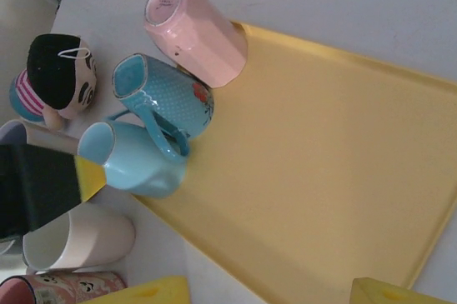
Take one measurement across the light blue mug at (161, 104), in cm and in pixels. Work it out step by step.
Real size ≈ 11.7 cm
Edges: (113, 72), (201, 131)
Size in the image = √((201 - 113)² + (131 - 72)²) = 106 px
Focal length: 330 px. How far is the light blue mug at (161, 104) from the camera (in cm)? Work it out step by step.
Distance from the camera = focal length × real size / size in the image = 330 × 11.7 / 106 = 36.4 cm
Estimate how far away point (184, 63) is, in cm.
37.2
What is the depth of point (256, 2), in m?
0.434
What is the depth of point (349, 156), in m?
0.333
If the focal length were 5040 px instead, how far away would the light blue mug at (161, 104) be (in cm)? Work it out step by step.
Distance from the camera = focal length × real size / size in the image = 5040 × 11.7 / 106 = 556.3 cm
